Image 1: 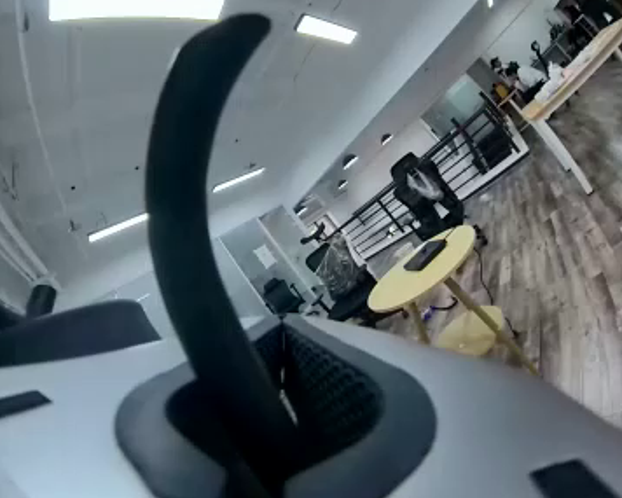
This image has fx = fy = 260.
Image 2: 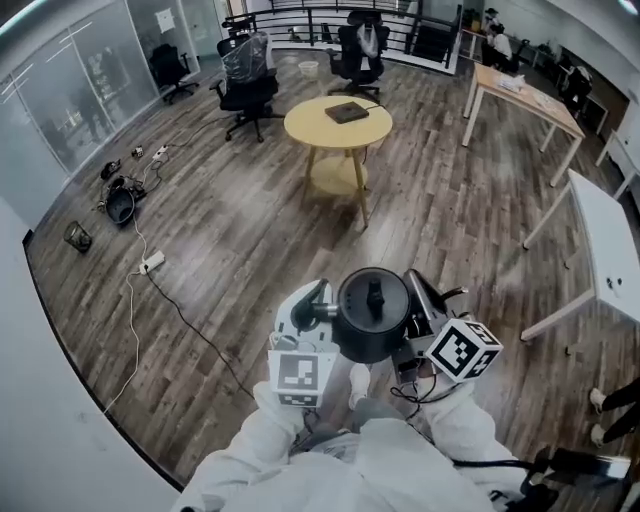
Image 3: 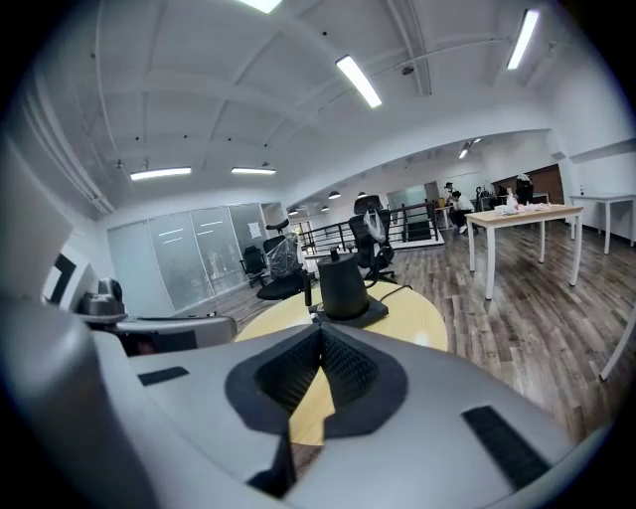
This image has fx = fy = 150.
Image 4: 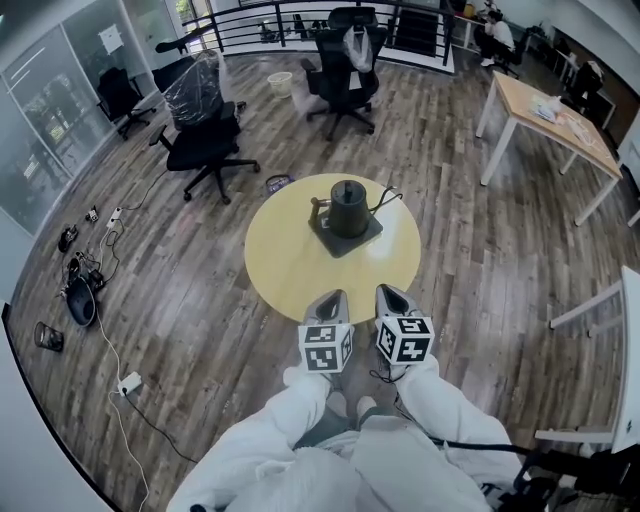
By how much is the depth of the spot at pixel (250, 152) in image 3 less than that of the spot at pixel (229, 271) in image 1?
1.5 metres

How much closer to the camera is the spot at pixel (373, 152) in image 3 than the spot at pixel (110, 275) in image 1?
0.9 metres

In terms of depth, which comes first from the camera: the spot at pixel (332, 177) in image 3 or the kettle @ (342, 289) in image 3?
The kettle @ (342, 289) in image 3

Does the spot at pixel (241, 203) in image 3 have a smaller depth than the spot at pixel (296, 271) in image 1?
Yep

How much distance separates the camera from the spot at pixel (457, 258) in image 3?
1.9 metres

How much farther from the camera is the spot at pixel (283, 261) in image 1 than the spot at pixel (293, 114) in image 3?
3.2 metres

